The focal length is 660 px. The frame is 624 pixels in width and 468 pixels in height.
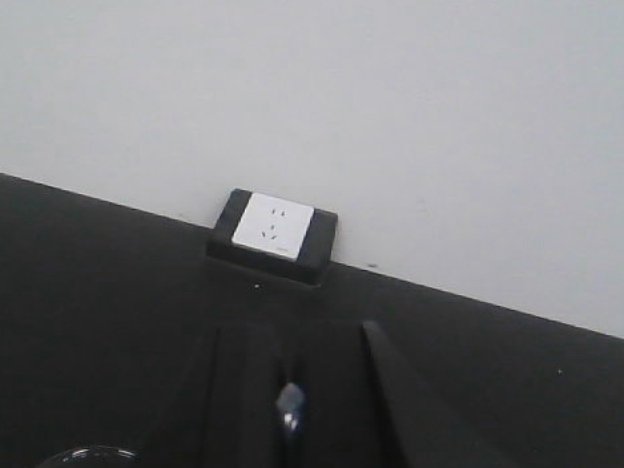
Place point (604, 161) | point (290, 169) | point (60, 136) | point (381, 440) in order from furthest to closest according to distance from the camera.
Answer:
point (60, 136)
point (290, 169)
point (604, 161)
point (381, 440)

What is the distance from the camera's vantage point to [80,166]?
2.958 ft

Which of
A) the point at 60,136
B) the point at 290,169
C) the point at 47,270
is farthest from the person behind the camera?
the point at 60,136

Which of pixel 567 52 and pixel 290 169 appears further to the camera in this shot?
pixel 290 169

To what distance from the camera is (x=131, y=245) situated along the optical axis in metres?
0.795

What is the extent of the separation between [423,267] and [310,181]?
181 millimetres

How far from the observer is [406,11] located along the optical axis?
0.744m

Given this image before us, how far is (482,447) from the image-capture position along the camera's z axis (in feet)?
0.268

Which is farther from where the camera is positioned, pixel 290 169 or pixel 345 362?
pixel 290 169

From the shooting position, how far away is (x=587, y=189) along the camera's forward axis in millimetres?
767

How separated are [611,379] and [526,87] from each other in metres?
0.328

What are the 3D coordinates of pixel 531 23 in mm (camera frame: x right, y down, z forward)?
(240, -232, 721)

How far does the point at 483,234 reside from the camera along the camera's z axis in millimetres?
811

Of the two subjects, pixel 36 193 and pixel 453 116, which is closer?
pixel 453 116

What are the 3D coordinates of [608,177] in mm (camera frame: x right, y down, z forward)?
(335, -65, 758)

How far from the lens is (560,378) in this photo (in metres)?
0.698

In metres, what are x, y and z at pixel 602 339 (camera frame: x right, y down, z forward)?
(0.340, 0.123, 0.799)

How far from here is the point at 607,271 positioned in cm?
79.3

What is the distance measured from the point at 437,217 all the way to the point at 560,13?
0.877 feet

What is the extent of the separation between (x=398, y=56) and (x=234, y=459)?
2.394ft

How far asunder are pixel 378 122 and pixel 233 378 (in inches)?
28.28

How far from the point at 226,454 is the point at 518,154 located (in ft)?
2.438

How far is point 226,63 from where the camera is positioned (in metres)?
0.808
